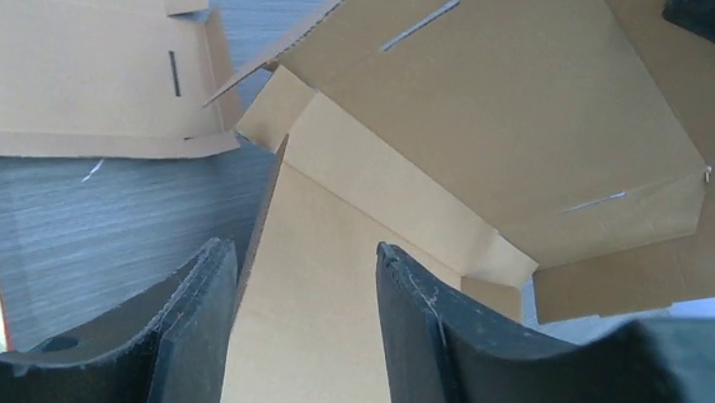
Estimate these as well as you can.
If the box at (491, 109) were slid straight up to the top edge of the photo, would it still be in the right half?
yes
Suppose the image is mirrored across its horizontal midline. Is the box at (491, 109) then right or left of centre?
right
